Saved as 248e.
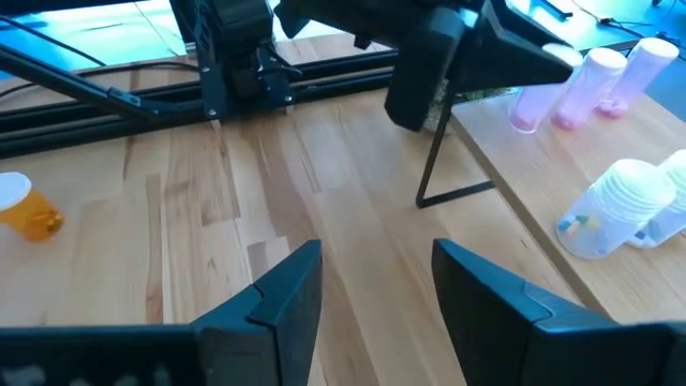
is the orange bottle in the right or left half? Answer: left
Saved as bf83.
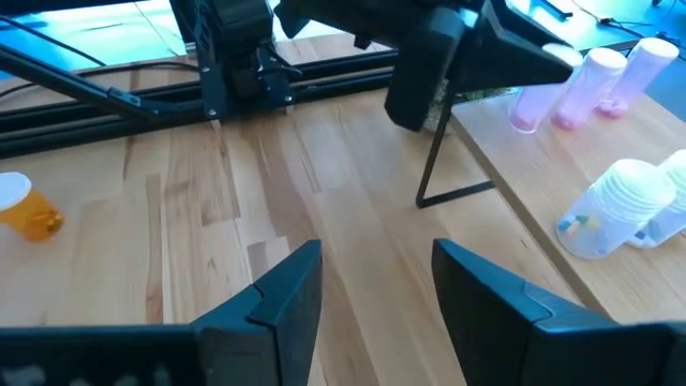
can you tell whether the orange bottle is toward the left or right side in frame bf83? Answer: left
